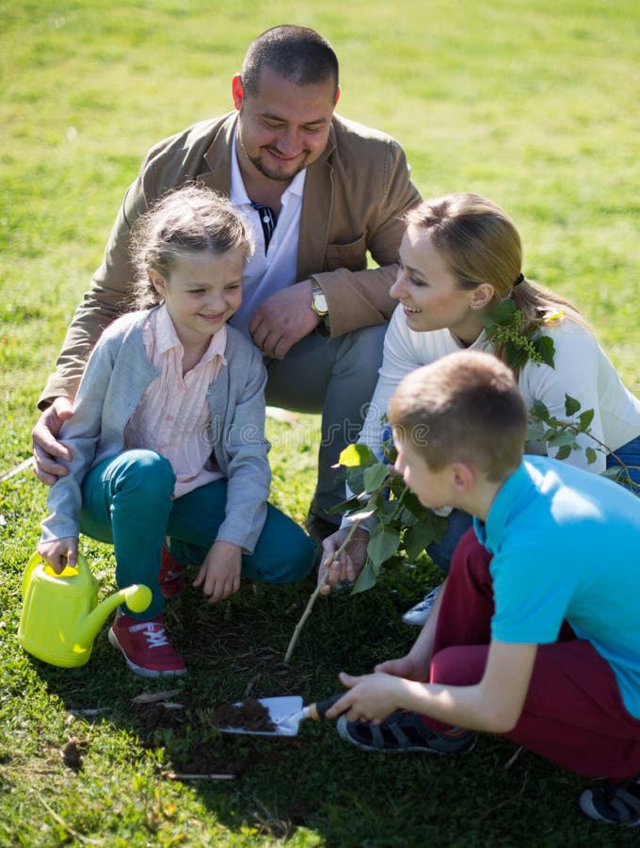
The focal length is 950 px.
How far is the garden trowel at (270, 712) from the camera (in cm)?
262.5
